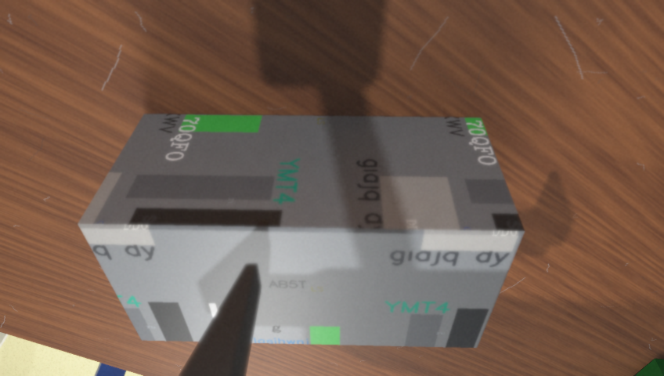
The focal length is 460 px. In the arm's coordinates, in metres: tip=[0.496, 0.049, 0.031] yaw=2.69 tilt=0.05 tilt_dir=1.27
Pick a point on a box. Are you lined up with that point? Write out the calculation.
Box: at (310, 225)
Where the gripper would land: (435, 97)
Gap right in the image ~ -0.038 m
Gap up in the image ~ -0.006 m
Image right, in the arm's axes = (cos(yaw), sin(yaw)) = (cos(2.69), sin(2.69)) = (-0.900, 0.436)
Image up, in the arm's axes = (-sin(yaw), cos(yaw)) = (-0.436, -0.900)
Move = gap right * image right + gap up * image up = -0.038 * (-0.900, 0.436) + (-0.006) * (-0.436, -0.900) = (0.037, -0.011) m
Target = tip + move = (0.496, 0.049) + (0.037, -0.011) = (0.533, 0.038) m
Length of the move = sqrt(0.037**2 + (-0.011)**2) = 0.039 m
Lined up (within 0.02 m)? 0.039 >= 0.02, so no
